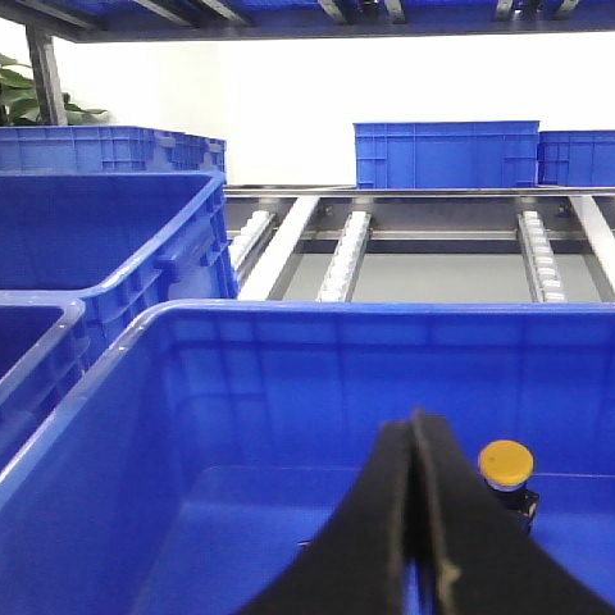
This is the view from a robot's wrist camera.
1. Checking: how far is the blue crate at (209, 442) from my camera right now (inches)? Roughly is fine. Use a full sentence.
The blue crate at (209, 442) has a depth from the camera of 21 in.
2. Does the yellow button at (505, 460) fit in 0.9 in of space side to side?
No
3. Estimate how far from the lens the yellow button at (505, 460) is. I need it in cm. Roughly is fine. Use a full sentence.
The estimated depth of the yellow button at (505, 460) from the camera is 44 cm.
